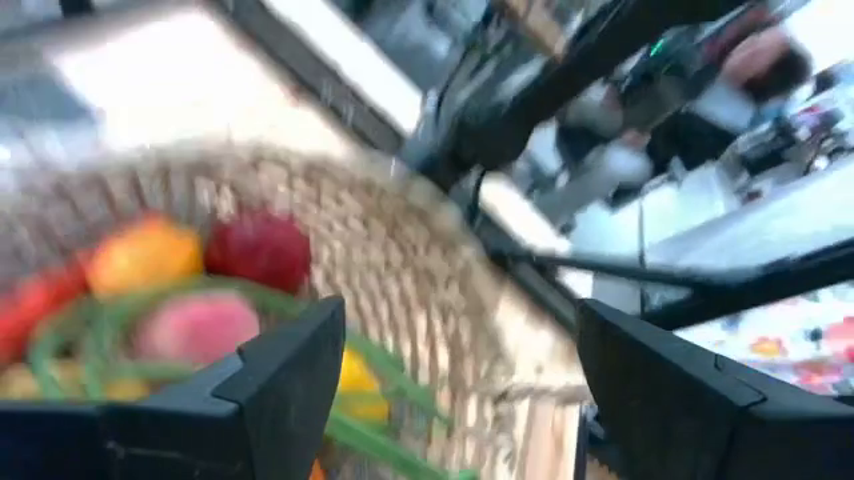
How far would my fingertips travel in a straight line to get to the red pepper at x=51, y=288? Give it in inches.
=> Close to 11.6 inches.
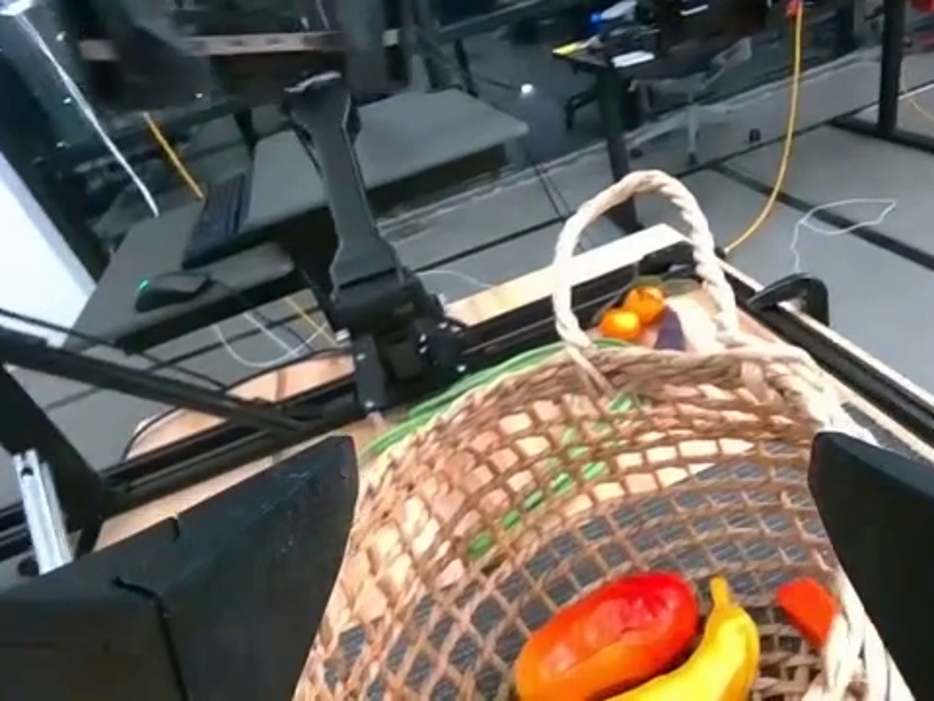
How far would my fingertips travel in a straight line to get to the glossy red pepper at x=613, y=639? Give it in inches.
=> Close to 10.6 inches.
